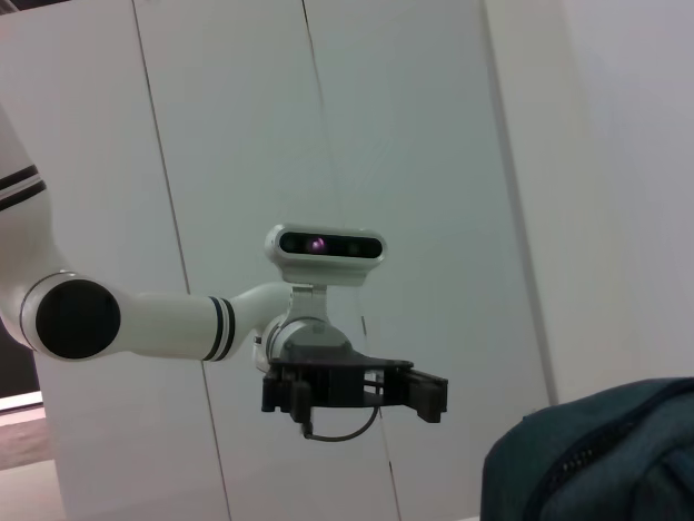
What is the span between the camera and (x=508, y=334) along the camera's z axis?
1.453 metres

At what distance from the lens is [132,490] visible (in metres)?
1.497

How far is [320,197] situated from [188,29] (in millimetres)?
459

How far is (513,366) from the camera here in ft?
4.769

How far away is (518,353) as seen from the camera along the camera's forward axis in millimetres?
1452

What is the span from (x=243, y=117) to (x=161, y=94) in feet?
0.601

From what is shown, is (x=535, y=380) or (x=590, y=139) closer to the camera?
(x=590, y=139)

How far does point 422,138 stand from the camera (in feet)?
4.778

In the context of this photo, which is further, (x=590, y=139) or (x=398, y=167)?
(x=398, y=167)

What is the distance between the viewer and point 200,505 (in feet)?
4.924

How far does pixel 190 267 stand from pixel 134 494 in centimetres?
51.6

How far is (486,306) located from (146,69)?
2.950 ft

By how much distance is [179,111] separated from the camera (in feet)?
4.842

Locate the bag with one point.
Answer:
(606, 462)

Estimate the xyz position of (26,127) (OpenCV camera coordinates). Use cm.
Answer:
(-69.9, -29.0, 149.0)

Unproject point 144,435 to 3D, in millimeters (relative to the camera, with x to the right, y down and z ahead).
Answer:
(-446, 385, 1492)

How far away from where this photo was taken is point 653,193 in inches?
32.04
